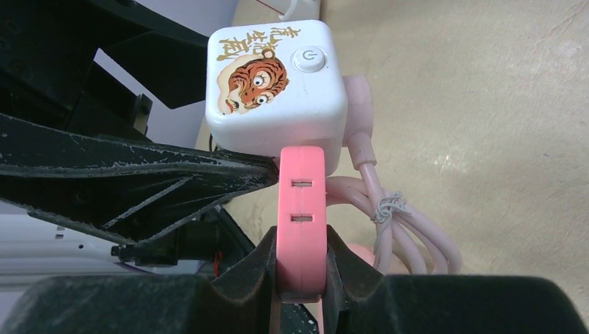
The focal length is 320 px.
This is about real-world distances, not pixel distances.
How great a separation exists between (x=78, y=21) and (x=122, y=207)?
0.09m

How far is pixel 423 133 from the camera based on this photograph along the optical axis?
27.0 centimetres

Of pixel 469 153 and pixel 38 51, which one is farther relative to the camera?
pixel 469 153

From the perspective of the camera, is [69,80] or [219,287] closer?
[219,287]

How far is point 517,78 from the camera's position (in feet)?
0.71

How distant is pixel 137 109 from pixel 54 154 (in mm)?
85

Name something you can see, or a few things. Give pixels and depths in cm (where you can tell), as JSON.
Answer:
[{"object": "bundled pink cable", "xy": [379, 225]}, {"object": "plug", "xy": [301, 210], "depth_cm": 10.8}]

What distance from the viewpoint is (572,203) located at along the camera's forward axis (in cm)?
18.1

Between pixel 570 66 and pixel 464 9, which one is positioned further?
pixel 464 9

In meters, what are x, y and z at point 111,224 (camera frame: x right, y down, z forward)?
(-0.080, 0.025, 0.142)

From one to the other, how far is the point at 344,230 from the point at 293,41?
226mm

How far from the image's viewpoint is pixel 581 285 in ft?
0.56

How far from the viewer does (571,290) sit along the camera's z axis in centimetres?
17.5

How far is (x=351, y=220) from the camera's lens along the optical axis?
1.043 ft

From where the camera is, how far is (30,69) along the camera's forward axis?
13.4 cm

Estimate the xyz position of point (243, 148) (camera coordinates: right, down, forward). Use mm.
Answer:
(-21, -8, 131)

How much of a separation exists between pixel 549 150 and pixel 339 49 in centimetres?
25.0

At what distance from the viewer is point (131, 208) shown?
0.457 feet
